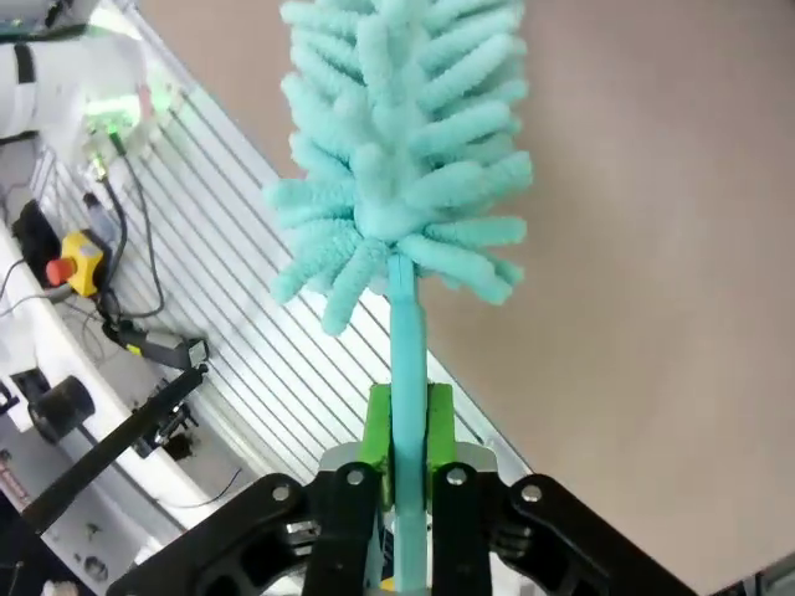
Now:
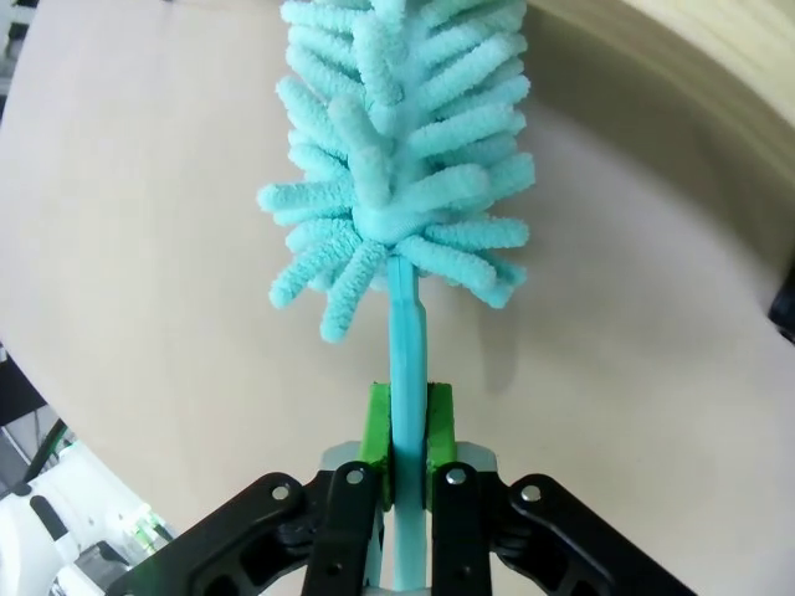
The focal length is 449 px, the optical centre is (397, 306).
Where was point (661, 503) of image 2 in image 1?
[657, 19]
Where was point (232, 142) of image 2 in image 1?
out of view
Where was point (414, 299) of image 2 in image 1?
moved
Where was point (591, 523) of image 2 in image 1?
on the gripper
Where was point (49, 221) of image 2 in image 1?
out of view
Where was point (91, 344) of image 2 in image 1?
out of view
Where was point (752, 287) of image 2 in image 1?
out of view
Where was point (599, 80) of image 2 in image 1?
out of view
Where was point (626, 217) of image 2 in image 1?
out of view
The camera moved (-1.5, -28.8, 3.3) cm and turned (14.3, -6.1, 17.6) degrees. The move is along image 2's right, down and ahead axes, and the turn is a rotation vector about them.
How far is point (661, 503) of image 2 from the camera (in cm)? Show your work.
Same point in image 1: (657, 19)
Lens distortion: too large to triangulate
Depth by eye ≈ 20.8 cm
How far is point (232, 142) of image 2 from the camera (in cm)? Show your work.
Same point in image 1: out of view, so can't triangulate
Depth by eye ≈ 23.0 cm
